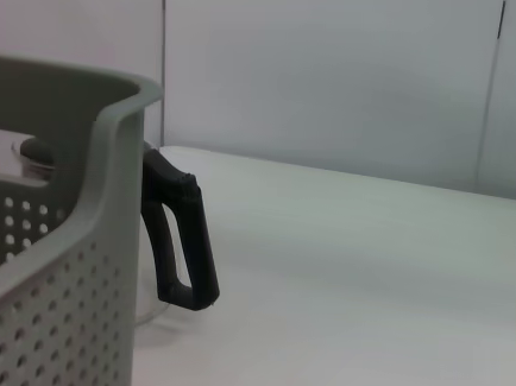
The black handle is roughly 4 centimeters across.
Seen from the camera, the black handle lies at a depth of 46 centimeters.
